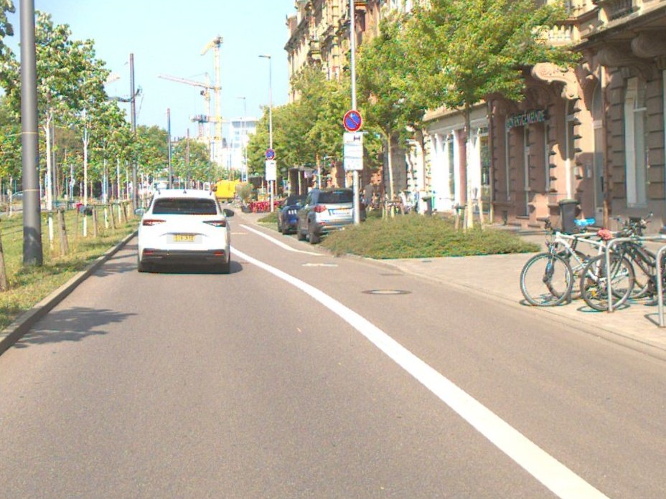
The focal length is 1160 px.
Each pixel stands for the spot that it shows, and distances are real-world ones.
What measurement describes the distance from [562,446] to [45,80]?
21165 mm

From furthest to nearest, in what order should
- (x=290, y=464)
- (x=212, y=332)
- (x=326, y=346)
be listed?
(x=212, y=332) > (x=326, y=346) > (x=290, y=464)

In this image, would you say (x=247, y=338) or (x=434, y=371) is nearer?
(x=434, y=371)

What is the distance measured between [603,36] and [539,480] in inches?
895

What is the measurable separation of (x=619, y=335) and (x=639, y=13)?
49.6 feet

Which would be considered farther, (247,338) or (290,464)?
(247,338)

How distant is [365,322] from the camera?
13.8 meters

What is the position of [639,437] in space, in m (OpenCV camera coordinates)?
(1.91, 1.13, 7.64)

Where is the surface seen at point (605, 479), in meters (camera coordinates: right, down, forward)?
(1.46, 1.18, 6.53)

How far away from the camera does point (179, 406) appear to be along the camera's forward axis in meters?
8.25

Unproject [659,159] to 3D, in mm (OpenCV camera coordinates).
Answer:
(7667, -2047, 28295)

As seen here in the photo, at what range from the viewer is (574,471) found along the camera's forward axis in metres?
6.69

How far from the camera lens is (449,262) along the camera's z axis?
24.1 metres

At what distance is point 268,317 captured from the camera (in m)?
14.4

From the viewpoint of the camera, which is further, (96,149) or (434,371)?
(96,149)

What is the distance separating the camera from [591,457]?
7085mm

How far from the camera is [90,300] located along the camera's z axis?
649 inches

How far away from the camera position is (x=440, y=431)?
303 inches

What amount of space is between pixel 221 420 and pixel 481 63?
21.3 metres

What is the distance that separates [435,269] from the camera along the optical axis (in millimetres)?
22626

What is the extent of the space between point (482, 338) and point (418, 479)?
19.7ft

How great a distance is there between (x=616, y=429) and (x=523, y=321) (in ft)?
20.2

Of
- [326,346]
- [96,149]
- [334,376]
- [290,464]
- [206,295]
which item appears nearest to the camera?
[290,464]
